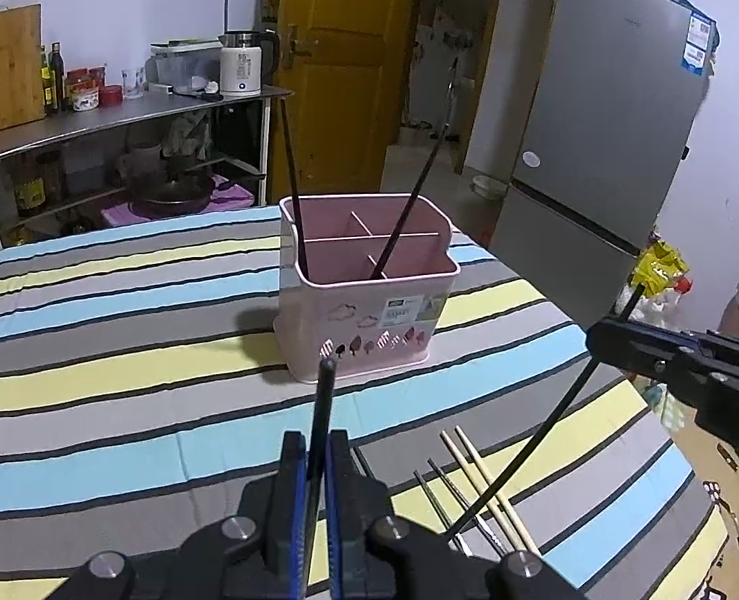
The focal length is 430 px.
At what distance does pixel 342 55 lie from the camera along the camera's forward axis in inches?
65.31

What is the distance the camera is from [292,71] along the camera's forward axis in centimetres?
150.8

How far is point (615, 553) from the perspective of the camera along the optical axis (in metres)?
0.280

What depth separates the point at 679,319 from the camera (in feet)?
4.072

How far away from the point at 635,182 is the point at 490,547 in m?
1.162

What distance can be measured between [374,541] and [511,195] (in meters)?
1.403

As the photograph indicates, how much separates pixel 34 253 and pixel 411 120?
3.681m

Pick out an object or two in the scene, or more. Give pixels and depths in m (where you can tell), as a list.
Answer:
- grey fridge (603,135): 1.051 m
- pink utensil holder (365,301): 0.348 m
- striped cloth (97,384): 0.319 m
- black chopstick (322,412)

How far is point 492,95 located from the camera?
2819 mm

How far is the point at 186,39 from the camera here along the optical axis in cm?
139.1

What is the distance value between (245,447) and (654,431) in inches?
17.55

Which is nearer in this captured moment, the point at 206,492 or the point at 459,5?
the point at 206,492

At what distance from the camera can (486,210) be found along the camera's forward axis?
271.1 centimetres

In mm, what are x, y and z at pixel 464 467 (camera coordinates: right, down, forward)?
(83, 138, 333)

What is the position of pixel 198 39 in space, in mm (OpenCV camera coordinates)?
(-595, -994, 1289)

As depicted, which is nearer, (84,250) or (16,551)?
(16,551)

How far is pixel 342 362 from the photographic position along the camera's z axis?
0.385 metres

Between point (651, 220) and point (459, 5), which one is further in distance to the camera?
point (459, 5)
